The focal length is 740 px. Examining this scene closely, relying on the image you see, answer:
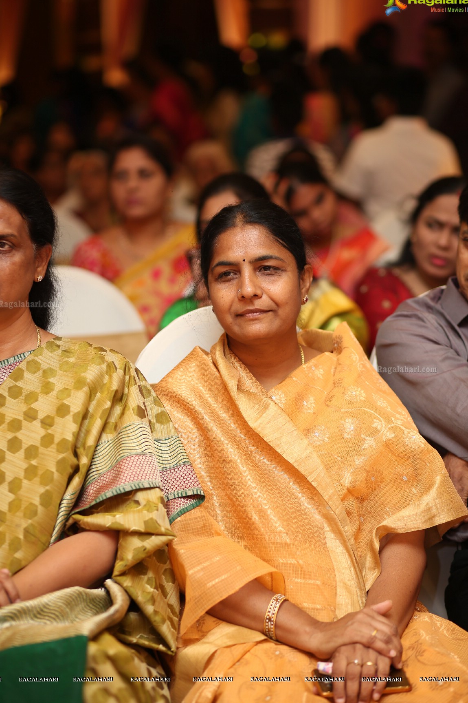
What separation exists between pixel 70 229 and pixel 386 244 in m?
2.23

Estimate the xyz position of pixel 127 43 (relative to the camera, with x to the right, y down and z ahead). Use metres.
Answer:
(-1.76, -5.07, 12.25)

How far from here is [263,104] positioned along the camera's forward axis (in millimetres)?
6974

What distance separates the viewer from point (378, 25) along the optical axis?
6.91 metres

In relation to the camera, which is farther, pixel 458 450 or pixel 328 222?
pixel 328 222

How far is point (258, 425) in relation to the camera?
1915mm

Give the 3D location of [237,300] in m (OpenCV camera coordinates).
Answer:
(0.01, -0.14, 2.01)

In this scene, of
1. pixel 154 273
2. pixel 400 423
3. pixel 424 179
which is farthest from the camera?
pixel 424 179

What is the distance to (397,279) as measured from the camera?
3.22 metres

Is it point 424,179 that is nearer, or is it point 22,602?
point 22,602

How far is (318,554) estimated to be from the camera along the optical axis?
1.85 meters

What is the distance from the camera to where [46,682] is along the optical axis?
56.9 inches

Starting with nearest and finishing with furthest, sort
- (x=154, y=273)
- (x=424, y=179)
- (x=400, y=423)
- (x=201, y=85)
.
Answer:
(x=400, y=423)
(x=154, y=273)
(x=424, y=179)
(x=201, y=85)

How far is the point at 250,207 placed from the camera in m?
2.10

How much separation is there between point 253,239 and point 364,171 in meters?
3.40

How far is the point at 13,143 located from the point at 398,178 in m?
3.83

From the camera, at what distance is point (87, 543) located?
168cm

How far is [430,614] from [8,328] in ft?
4.26

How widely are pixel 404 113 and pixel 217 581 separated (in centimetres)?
470

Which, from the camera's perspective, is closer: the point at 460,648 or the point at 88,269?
the point at 460,648

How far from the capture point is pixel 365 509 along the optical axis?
1936 millimetres

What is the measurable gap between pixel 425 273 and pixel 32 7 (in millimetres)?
11539

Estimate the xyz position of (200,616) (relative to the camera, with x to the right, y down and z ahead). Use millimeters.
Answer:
(-81, 638, 1778)
